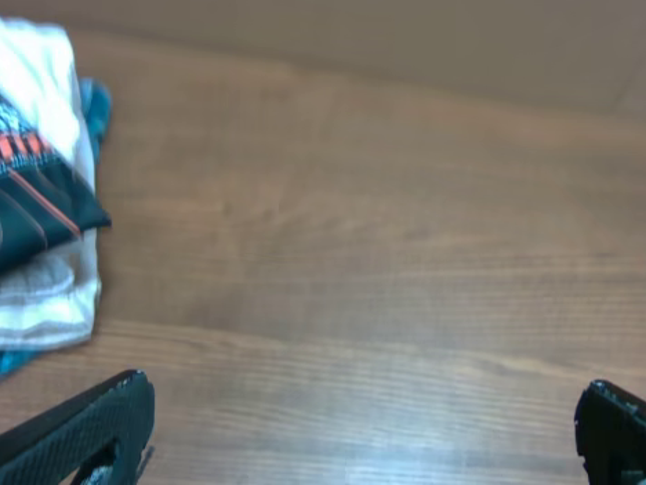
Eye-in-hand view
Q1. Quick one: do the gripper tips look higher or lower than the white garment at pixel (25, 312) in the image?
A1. Lower.

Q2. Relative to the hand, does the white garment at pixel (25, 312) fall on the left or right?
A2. Left.

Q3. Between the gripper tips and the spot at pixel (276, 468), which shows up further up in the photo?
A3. The gripper tips.

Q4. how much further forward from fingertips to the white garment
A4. 14.6 cm.

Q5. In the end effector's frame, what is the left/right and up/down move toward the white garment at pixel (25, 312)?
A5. 20.4 cm left, 8.4 cm down.

